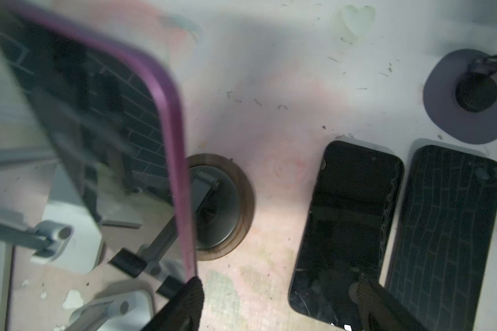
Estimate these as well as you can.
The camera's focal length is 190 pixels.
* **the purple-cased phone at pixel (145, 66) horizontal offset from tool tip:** left by 35 mm
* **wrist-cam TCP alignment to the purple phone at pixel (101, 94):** left by 55 mm / up by 81 mm
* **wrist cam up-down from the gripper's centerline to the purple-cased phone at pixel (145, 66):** up by 88 mm
